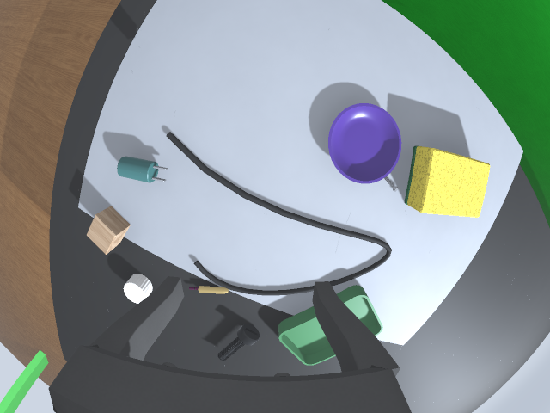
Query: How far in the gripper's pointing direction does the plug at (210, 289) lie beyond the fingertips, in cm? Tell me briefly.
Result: 13.0 cm from the fingertips.
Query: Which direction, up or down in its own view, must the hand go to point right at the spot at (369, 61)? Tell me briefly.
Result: Up.
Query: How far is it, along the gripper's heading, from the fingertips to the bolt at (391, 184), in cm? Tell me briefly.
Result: 13.2 cm.
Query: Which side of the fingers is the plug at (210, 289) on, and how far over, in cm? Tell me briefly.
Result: Roughly 6.2 cm left.
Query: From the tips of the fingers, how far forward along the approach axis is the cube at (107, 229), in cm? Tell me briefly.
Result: About 9.9 cm, forward only.
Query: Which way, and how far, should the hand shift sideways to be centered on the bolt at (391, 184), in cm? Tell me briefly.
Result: Roughly 15.3 cm right for the bolt at (391, 184).
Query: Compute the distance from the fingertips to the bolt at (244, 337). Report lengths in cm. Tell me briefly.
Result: Close to 19.8 cm.
